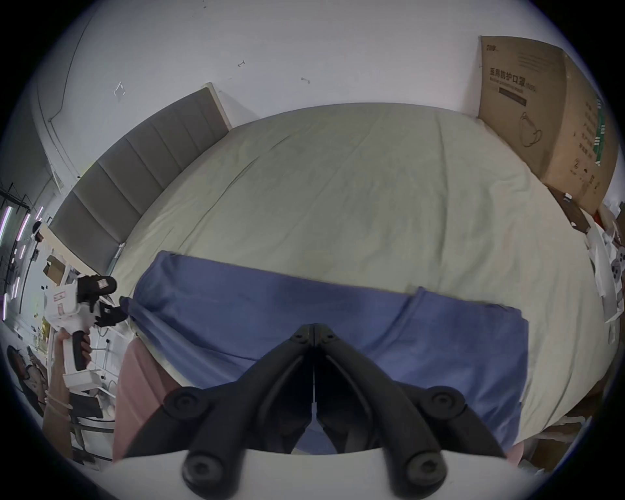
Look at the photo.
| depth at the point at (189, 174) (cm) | 64 |
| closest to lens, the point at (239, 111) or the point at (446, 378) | point at (446, 378) |
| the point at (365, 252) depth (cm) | 24 |
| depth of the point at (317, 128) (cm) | 55 |
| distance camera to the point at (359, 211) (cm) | 28 |
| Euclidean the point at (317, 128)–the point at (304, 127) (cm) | 6 |
